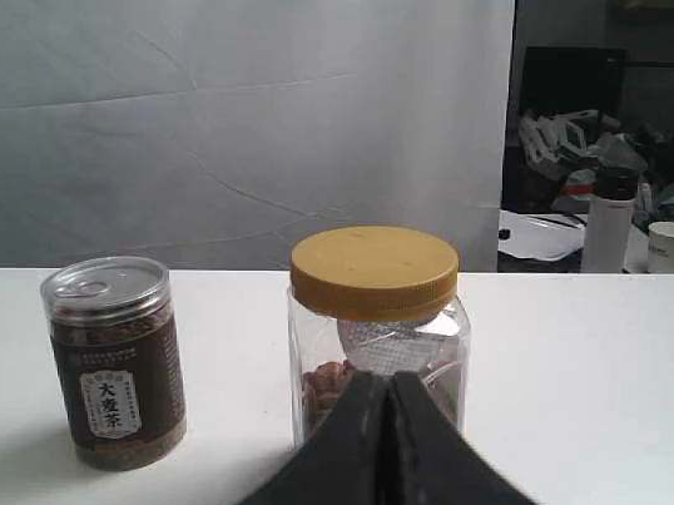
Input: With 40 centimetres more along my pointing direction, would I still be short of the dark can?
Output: Nope.
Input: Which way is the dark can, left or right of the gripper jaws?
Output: Left.
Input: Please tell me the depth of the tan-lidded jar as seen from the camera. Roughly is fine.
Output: ~33 centimetres.
